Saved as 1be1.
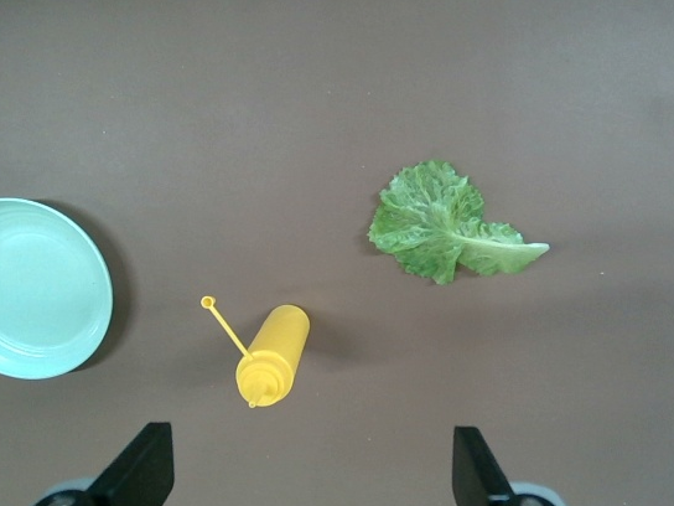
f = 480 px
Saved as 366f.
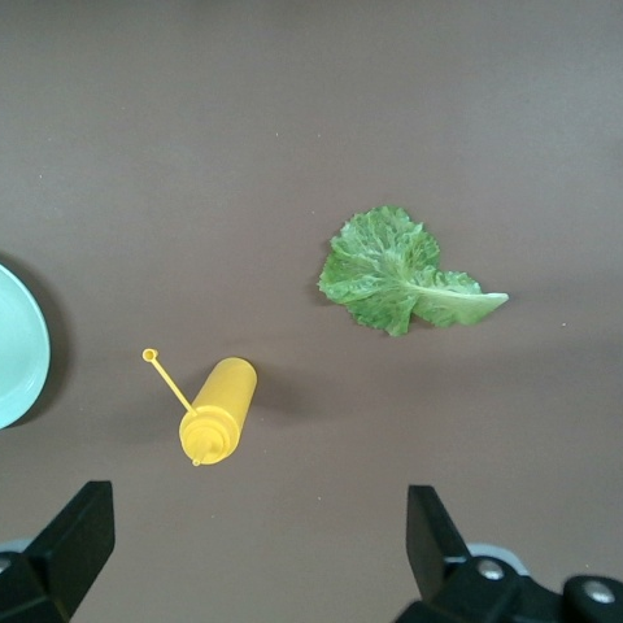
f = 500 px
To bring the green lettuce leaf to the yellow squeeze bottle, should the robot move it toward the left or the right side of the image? left
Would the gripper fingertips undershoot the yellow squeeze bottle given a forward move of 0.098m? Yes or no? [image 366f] yes
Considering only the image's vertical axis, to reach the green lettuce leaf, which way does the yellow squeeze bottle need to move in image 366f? up
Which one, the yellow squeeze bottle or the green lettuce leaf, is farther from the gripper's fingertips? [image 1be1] the green lettuce leaf
